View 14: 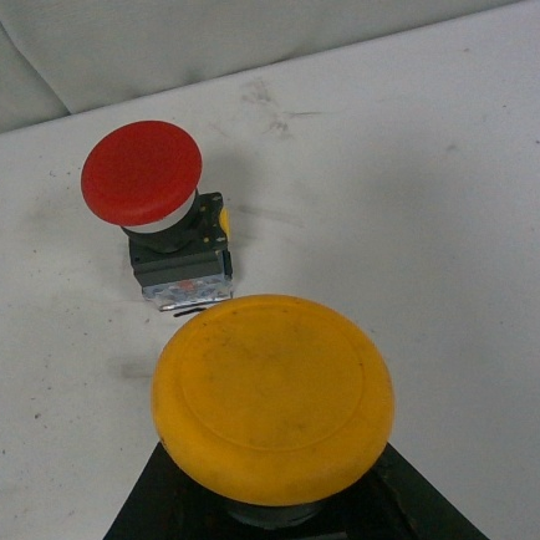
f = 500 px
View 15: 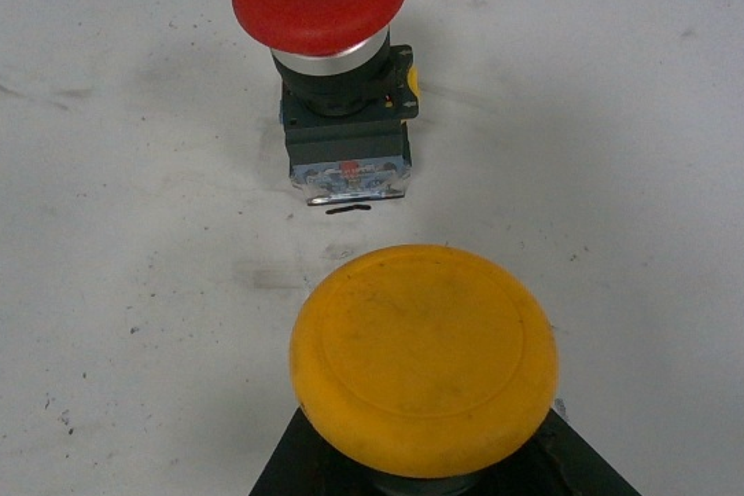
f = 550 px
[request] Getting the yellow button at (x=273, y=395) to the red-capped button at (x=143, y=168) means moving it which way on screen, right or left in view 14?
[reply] left
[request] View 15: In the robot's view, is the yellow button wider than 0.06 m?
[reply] No.
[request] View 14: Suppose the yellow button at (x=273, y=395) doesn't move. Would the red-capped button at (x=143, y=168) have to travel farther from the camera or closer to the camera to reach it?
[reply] closer
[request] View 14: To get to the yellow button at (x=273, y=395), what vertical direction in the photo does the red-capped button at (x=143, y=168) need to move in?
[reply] down
